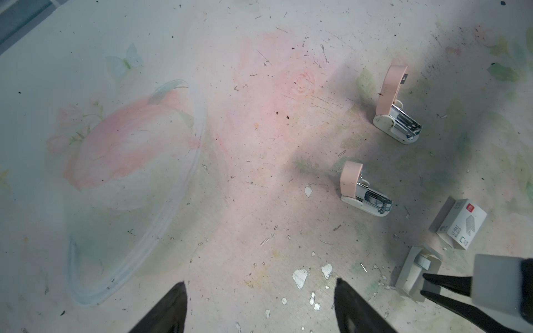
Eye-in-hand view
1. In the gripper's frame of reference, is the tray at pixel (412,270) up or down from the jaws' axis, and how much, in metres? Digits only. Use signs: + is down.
0.108
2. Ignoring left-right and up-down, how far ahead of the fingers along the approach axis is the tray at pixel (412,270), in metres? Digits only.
0.096
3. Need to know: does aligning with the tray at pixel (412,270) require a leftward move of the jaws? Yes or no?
no
